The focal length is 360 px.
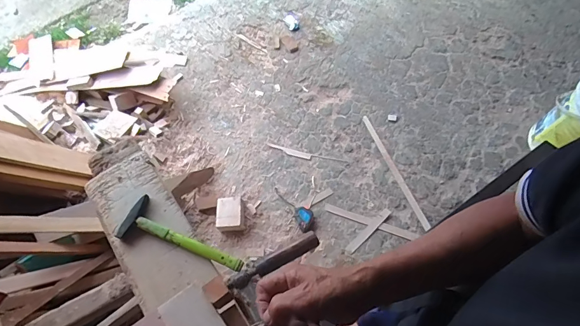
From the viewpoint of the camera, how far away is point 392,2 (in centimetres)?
192.0

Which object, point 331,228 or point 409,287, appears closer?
point 409,287

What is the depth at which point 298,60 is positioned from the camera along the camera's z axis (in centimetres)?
173.9

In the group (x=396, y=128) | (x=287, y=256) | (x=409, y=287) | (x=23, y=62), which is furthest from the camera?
(x=23, y=62)

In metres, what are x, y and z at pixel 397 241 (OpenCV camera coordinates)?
(0.407, 0.298, 1.375)

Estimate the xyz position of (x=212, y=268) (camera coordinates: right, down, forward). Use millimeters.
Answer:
(-141, 192, 662)

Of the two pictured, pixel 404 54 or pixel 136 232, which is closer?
pixel 136 232

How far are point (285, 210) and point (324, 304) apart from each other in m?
1.030

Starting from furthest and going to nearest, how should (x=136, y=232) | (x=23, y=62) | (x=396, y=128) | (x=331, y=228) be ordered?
1. (x=23, y=62)
2. (x=396, y=128)
3. (x=331, y=228)
4. (x=136, y=232)

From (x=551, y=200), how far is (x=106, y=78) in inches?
64.82

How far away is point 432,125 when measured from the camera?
1.588 metres

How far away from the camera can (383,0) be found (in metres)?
1.916

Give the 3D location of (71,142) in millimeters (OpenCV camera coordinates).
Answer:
(-900, -83, 1491)

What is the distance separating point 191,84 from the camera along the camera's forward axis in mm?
1685

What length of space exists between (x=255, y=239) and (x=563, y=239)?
1169mm

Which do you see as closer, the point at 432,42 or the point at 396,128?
the point at 396,128

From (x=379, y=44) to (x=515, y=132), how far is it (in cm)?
72.4

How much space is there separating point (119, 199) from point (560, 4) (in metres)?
2.345

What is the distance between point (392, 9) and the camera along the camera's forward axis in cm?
189.1

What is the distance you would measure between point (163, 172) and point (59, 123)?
49.5cm

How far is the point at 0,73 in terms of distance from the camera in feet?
5.749

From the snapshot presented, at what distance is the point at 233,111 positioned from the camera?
162.9cm

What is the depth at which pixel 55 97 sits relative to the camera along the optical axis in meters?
1.637
